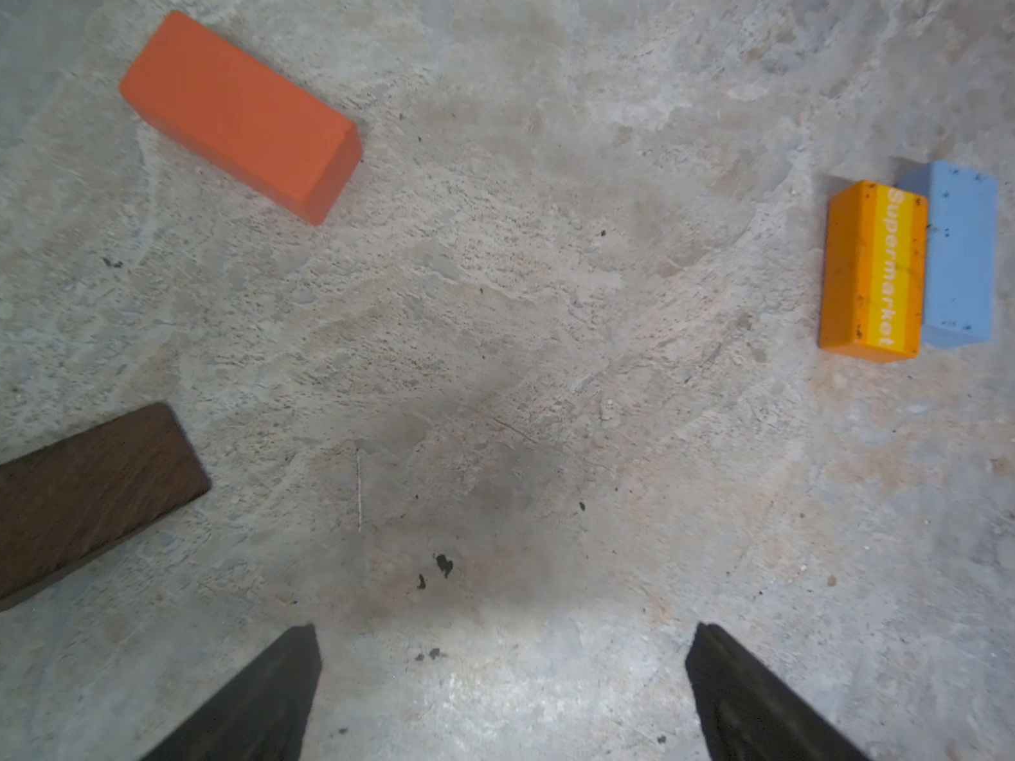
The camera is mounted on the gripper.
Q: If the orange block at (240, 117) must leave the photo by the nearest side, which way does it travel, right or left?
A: left
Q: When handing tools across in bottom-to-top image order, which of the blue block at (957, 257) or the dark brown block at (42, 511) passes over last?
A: the blue block
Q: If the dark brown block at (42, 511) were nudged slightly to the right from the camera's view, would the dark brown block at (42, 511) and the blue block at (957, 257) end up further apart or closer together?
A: closer together
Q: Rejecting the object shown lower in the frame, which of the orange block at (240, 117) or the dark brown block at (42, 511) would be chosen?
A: the orange block
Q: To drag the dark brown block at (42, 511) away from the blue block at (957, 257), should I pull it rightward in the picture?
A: no
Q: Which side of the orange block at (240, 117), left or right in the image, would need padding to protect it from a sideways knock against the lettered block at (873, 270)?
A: right
